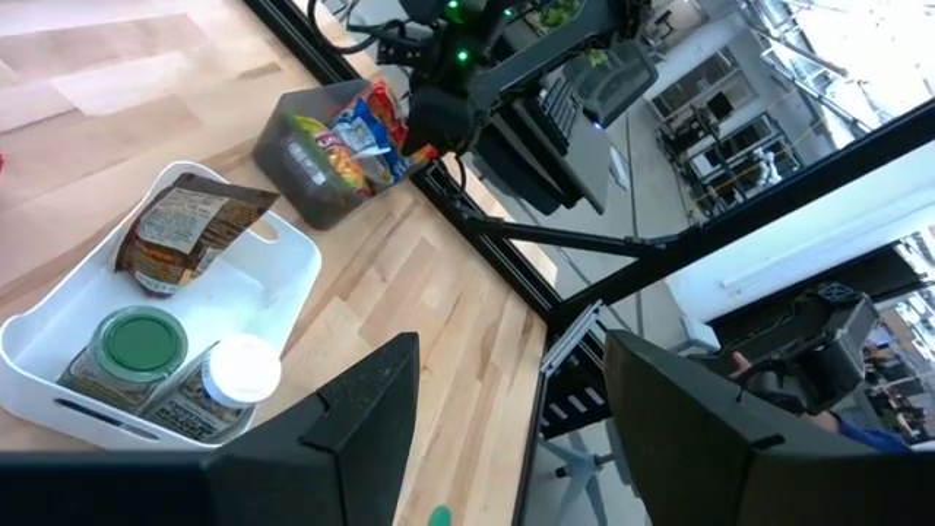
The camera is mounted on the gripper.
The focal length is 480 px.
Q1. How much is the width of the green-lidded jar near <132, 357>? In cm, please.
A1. 4.0 centimeters.

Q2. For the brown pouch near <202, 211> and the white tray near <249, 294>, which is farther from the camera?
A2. The white tray.

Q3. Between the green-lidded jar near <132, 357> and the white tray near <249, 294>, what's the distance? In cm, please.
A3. 19.1 centimeters.

